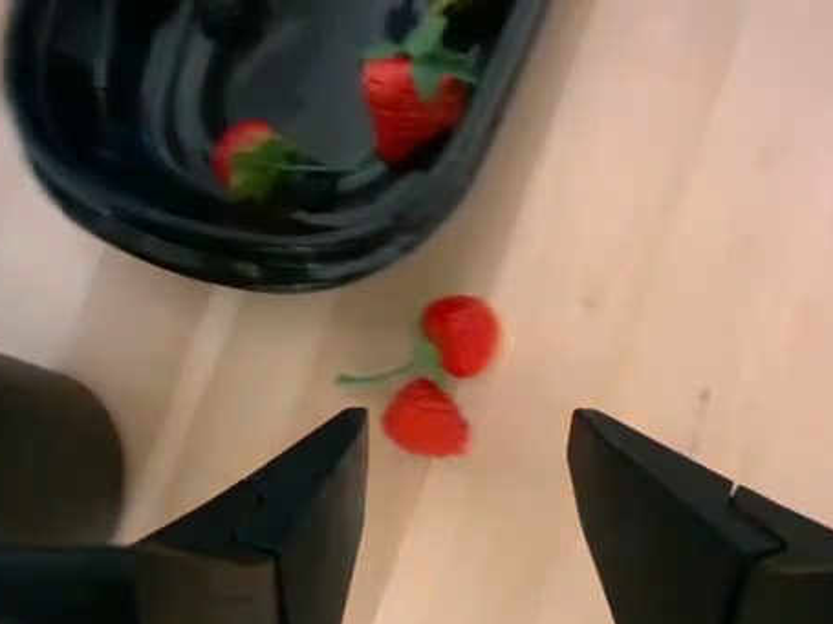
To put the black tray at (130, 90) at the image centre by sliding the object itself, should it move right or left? right
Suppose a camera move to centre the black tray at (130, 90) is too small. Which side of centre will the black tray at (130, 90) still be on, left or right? left
